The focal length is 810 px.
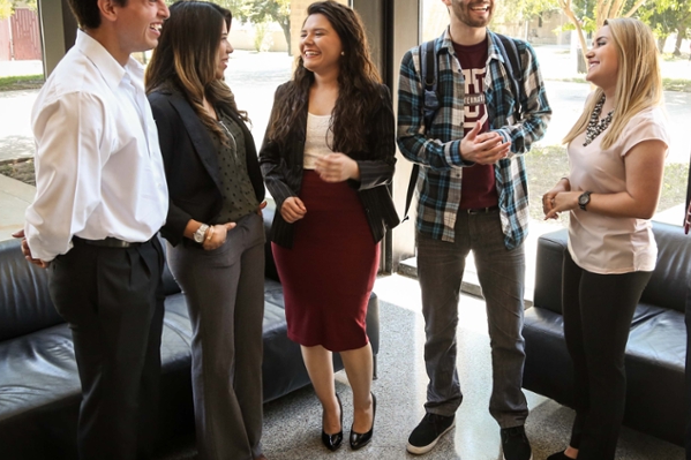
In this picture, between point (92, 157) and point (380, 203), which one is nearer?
point (92, 157)

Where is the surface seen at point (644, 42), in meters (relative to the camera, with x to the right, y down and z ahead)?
(1.02, -0.64, 2.67)

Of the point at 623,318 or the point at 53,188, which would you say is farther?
the point at 623,318

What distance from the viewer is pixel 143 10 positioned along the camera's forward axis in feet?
8.19

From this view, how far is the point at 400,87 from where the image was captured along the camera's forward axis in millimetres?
3191

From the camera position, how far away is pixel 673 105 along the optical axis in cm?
408

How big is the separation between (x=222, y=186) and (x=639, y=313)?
2029 millimetres

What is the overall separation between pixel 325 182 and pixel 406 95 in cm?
48

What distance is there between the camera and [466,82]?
3.11 meters

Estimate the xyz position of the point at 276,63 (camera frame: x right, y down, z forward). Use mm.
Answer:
(-433, -1053, 5144)

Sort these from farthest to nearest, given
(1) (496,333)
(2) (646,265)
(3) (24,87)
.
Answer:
1. (3) (24,87)
2. (1) (496,333)
3. (2) (646,265)

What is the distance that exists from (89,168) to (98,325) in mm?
503

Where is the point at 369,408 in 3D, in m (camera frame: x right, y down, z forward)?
(0.11, 0.76, 3.45)

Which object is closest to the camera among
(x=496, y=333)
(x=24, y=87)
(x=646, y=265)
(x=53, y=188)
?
(x=53, y=188)

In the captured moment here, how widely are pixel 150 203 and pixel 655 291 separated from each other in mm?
2420

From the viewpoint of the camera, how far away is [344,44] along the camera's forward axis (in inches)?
121

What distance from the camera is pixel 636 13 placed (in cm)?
415

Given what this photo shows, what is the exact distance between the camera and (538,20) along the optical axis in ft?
15.4

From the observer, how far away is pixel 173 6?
2.83m

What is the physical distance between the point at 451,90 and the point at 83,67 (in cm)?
136

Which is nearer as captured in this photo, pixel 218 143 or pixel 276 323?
pixel 218 143

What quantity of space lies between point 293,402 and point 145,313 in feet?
4.65

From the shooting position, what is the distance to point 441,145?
3.07 meters
